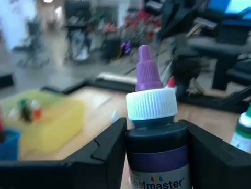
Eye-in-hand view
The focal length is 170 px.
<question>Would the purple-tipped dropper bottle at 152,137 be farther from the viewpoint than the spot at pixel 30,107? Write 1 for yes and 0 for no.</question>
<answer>0</answer>
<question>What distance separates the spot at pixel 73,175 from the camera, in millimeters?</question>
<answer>37</answer>
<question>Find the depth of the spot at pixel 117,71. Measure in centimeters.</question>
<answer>378.3</answer>
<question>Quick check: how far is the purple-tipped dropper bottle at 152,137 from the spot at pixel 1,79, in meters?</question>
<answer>3.593</answer>
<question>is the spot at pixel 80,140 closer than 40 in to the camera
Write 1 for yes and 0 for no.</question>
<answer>1</answer>
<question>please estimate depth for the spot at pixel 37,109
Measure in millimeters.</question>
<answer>476</answer>
